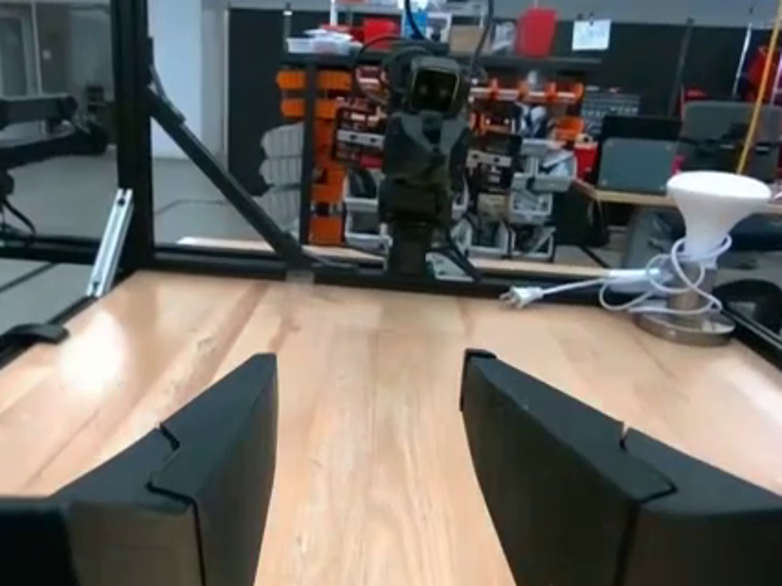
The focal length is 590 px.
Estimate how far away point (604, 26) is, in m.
4.158
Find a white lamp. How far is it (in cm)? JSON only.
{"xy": [707, 199], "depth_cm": 60.5}
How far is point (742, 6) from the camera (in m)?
4.159
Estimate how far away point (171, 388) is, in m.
0.496
